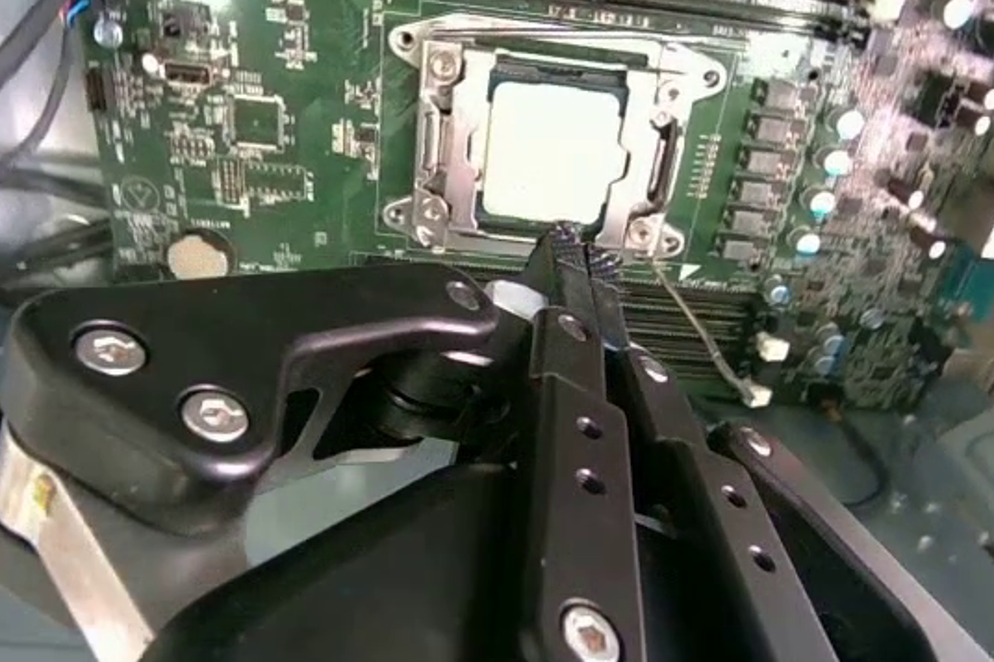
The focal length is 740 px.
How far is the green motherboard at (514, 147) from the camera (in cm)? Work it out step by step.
True size ≈ 28.7 cm
Endpoints: (101, 147), (987, 147)
Size in the image = 987 - 101 = 886 px
Depth = focal length × true size / size in the image = 740 × 28.7 / 886 = 24.0 cm
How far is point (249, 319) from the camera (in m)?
0.09
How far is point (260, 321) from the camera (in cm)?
8.6
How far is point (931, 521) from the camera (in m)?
0.23
